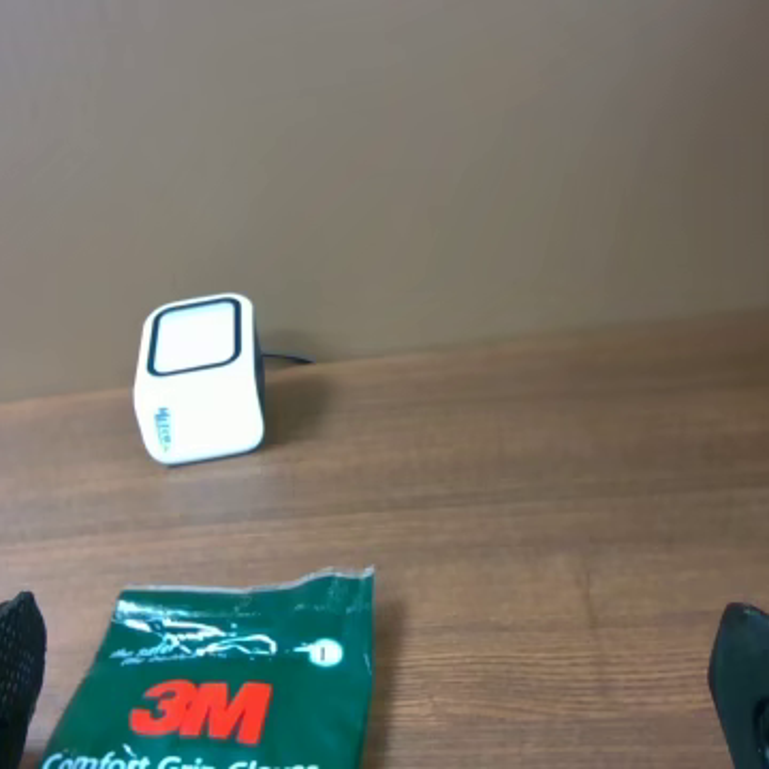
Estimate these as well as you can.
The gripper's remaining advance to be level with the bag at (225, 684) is 14.9 centimetres.
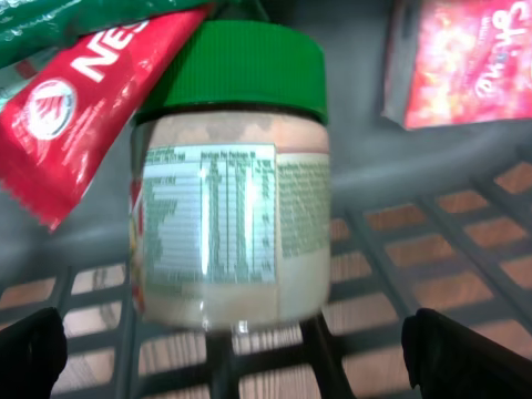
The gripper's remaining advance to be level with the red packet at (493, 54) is 7.7 centimetres.
